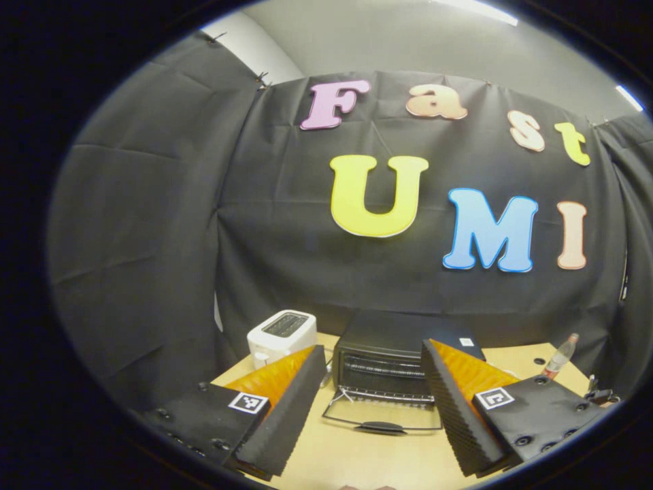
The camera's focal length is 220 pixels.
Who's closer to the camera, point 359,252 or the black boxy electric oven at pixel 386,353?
black boxy electric oven at pixel 386,353

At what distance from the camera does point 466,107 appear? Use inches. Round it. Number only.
23

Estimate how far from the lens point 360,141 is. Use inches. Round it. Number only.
29

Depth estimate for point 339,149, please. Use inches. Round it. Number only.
30

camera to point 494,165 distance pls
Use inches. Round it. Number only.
22

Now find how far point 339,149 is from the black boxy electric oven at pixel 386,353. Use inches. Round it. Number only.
31

